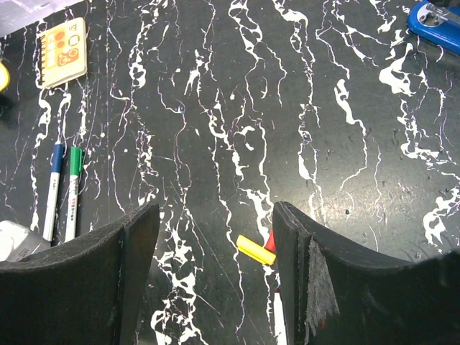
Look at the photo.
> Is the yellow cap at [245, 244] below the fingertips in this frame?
yes
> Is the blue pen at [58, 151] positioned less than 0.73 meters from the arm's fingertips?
yes
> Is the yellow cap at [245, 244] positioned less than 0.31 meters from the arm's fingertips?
yes
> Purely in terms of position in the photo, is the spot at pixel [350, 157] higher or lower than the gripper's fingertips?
higher
